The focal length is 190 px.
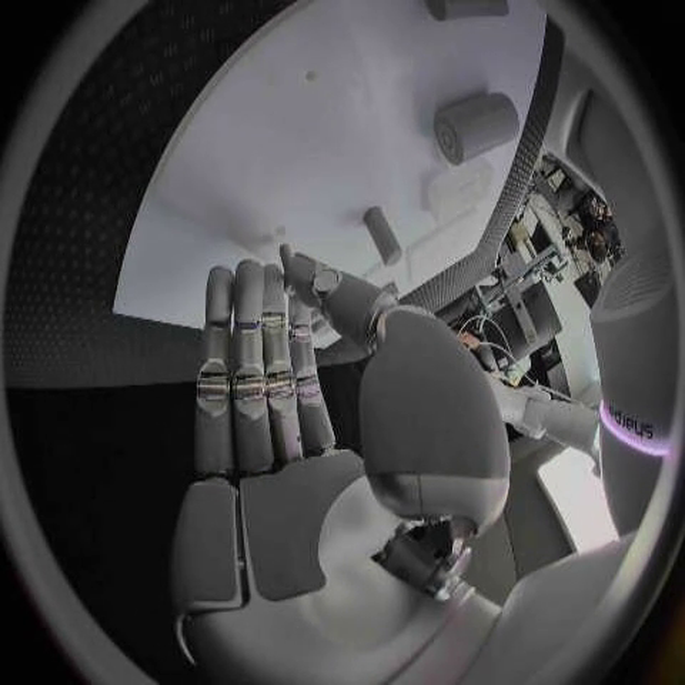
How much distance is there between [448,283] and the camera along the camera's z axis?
457 millimetres

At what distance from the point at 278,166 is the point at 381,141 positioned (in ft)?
0.22

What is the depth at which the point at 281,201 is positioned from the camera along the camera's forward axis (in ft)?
0.35

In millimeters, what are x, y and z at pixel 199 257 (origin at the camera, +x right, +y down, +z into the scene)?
(-100, -49, 112)

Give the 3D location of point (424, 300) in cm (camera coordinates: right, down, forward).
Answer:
(23.7, -8.9, 48.5)

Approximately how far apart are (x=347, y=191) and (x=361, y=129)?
1.53 inches

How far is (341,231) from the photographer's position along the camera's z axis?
0.15 meters

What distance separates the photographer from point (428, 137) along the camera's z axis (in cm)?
10.3

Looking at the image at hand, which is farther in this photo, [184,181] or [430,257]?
[430,257]

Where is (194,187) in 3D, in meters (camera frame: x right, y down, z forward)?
(-0.076, -0.066, 0.072)

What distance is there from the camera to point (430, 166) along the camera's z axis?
126 mm

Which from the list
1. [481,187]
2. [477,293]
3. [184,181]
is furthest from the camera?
[477,293]

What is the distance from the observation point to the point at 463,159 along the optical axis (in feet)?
0.29

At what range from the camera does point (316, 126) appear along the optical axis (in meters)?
0.08

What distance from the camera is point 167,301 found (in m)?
0.13

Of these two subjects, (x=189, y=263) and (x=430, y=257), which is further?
(x=430, y=257)

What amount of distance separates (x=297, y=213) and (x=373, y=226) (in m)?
0.06

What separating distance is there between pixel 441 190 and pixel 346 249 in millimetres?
111

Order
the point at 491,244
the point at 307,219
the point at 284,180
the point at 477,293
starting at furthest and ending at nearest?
the point at 477,293, the point at 491,244, the point at 307,219, the point at 284,180

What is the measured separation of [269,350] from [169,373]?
0.26 m

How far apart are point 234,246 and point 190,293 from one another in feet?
0.20

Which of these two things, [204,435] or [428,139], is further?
[428,139]

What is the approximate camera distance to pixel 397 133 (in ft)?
0.31
